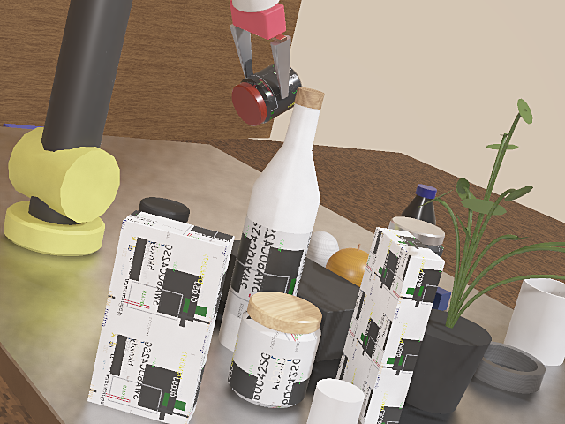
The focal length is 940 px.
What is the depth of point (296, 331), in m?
0.918
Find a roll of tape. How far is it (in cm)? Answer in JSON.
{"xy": [507, 375], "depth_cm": 112.4}
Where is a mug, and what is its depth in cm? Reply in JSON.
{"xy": [539, 321], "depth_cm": 123.2}
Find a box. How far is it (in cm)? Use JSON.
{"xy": [389, 322], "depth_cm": 92.4}
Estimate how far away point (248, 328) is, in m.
0.930
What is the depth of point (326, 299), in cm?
109.8
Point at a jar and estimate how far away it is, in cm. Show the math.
Position in the image: (274, 350)
Edges: (261, 405), (289, 294)
Span in the image = sqrt((289 - 261)^2 + (405 - 294)^2) = 114 px
Actual span ≈ 11.8 cm
Distance = focal length * actual span / span in the image = 940 * 11.8 / 114 = 97.3 cm
